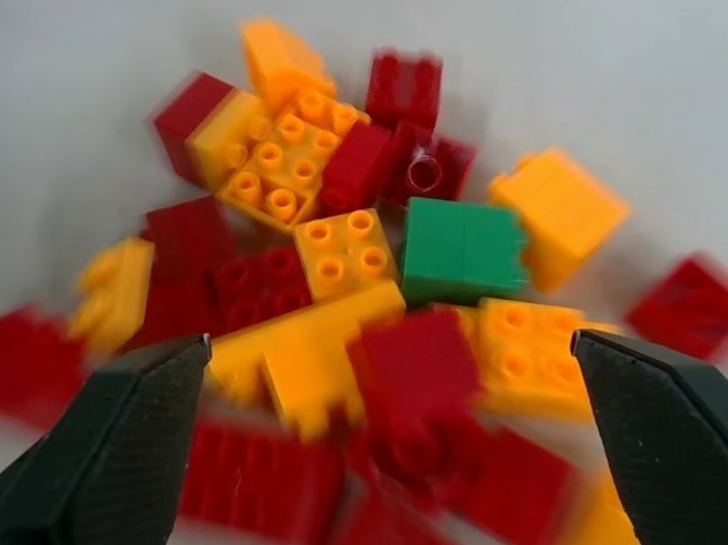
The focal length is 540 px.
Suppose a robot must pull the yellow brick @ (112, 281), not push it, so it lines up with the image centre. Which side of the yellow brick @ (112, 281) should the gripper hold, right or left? Right
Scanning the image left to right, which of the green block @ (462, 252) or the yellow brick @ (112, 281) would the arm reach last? The green block
